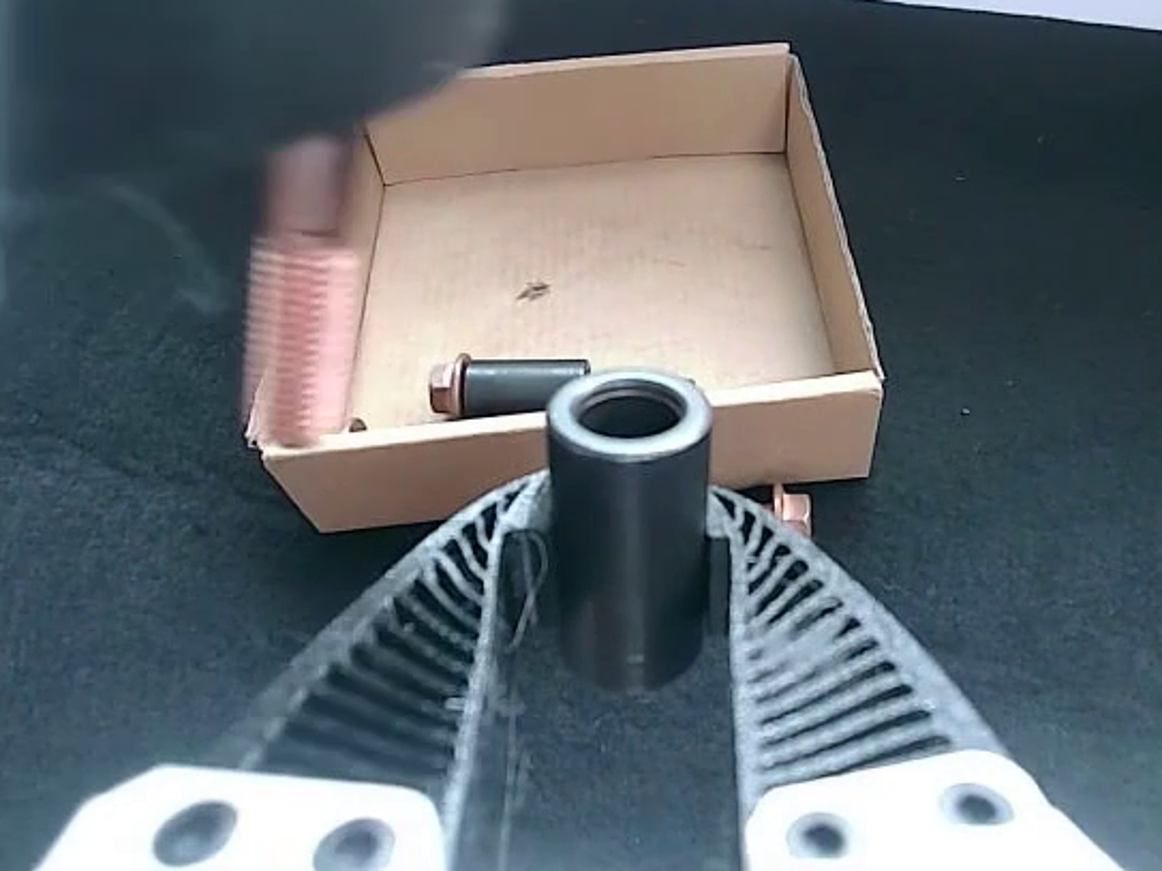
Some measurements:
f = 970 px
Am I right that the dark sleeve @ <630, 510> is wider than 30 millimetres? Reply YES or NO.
NO

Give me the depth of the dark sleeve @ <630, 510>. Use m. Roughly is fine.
Approx. 0.11 metres

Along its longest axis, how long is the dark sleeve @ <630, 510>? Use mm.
Approx. 40 millimetres

